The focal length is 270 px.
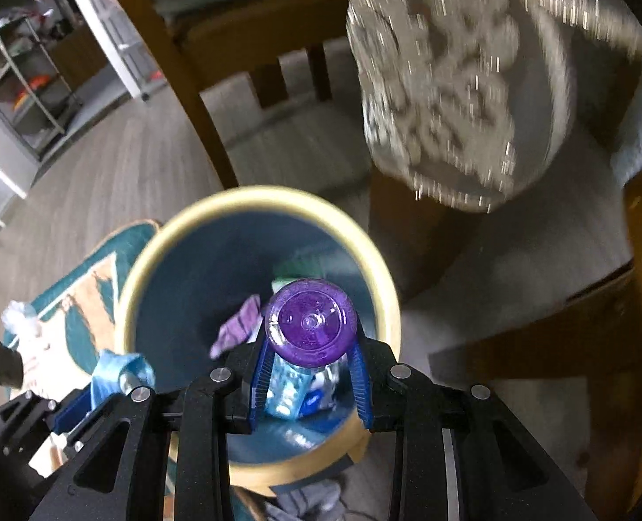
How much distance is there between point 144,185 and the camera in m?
0.667

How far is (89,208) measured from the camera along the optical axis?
0.683 meters

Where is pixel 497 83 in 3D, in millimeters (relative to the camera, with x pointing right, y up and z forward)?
(75, 73, 77)

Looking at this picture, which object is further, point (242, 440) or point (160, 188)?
point (160, 188)

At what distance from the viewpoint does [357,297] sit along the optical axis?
0.803ft

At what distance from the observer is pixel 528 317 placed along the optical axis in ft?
1.315

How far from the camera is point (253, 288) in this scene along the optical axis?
37.6 cm

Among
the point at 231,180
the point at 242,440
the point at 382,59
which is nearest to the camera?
the point at 382,59

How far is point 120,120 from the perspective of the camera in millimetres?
927

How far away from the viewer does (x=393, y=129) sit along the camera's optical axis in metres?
0.154

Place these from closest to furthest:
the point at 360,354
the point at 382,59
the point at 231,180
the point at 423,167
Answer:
the point at 360,354
the point at 382,59
the point at 423,167
the point at 231,180

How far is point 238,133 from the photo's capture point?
2.270 ft

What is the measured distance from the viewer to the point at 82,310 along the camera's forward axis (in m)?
0.252

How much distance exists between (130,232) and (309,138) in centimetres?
49.6

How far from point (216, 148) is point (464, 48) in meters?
0.324

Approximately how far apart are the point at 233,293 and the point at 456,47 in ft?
1.187

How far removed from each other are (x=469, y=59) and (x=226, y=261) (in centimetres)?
30.6

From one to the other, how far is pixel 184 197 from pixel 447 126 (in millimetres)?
654

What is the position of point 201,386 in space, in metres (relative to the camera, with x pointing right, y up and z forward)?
(-0.035, -0.038, 0.068)

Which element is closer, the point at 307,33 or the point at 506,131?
the point at 506,131

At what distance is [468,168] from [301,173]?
0.507 m

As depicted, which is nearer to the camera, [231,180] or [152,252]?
[152,252]

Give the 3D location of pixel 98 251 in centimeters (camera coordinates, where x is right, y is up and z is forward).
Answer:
(-31.1, 1.1, 28.5)
